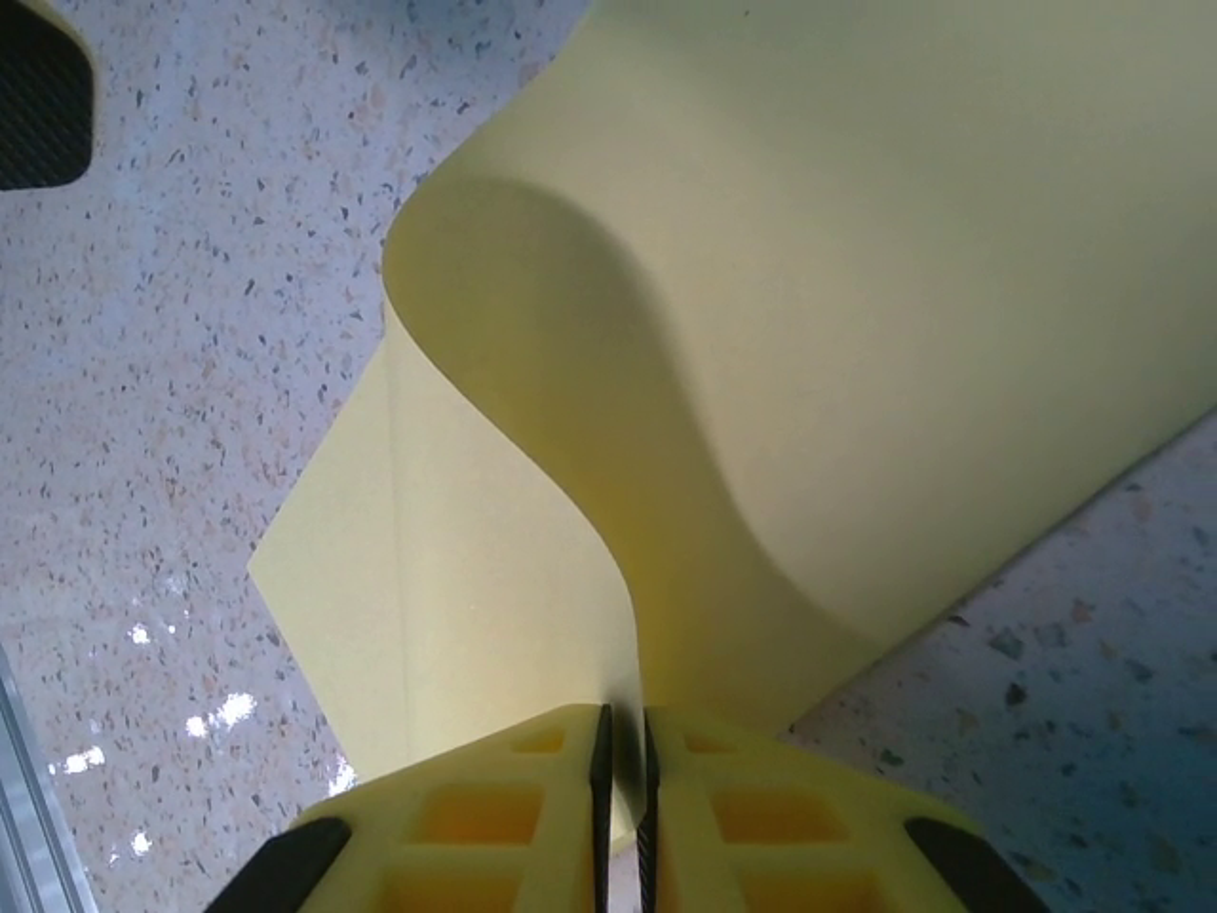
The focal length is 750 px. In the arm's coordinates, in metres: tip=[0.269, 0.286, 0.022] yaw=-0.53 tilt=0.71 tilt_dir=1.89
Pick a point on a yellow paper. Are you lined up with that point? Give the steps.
Yellow paper: pixel (795, 303)
Spot straight below the gripper: (635, 733)
Error right in the picture ≈ 0.018 m
Error up in the picture ≈ 0.054 m
Picture right, in the arm's axes = (cos(yaw), sin(yaw)) = (cos(-0.53), sin(-0.53)) = (0.863, -0.506)
Picture up, in the arm's axes = (-sin(yaw), cos(yaw)) = (0.506, 0.863)
Move = error right · picture right + error up · picture up = 0.018 · (0.863, -0.506) + 0.054 · (0.506, 0.863) = (0.043, 0.037) m
Target = tip + move = (0.269, 0.286) + (0.043, 0.037) = (0.312, 0.323) m
Length of the move = √(0.043² + 0.037²) = 0.057 m
Lined up (within 0.02 m)? 0.057 ≥ 0.02, so no
